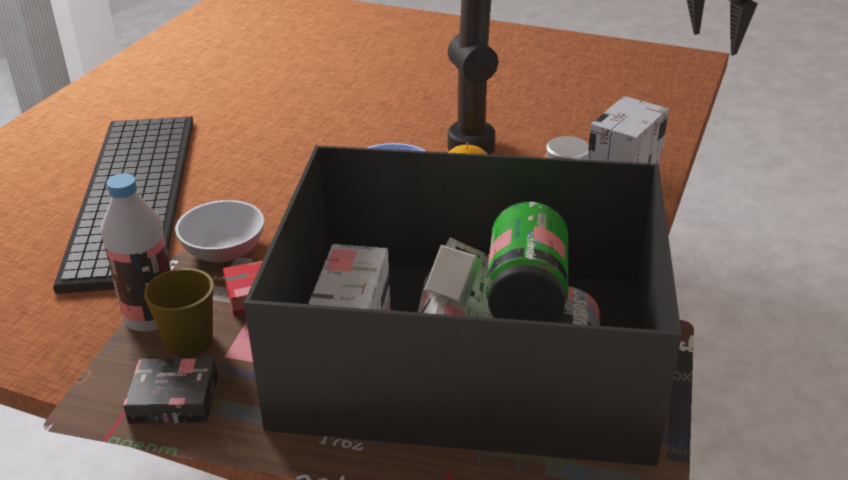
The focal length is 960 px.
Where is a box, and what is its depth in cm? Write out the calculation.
Pixel: (171, 391)
Edges: (128, 391), (214, 390)
Size in pixels = √((214 − 128)² + (391 − 390)²) = 86 px
True size ≈ 8.8 cm
Distance from the camera = focal length × true size ÷ size in pixels = 960 × 8.8 ÷ 86 = 98.2 cm
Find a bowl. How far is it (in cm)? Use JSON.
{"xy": [220, 230], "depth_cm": 127.8}
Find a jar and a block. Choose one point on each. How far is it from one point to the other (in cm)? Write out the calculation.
Jar: at (528, 264), depth ≈ 96.3 cm
Block: at (453, 275), depth ≈ 100.8 cm
Difference in the image plane ≈ 7.5 cm
Depth difference = 100.8 − 96.3 = 4.5 cm
Distance = √(difference in the image plane² + depth difference²) = √(7.5² + 4.5²) = 8.7 cm
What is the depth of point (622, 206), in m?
1.123
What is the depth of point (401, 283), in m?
1.187
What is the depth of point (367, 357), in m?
0.912
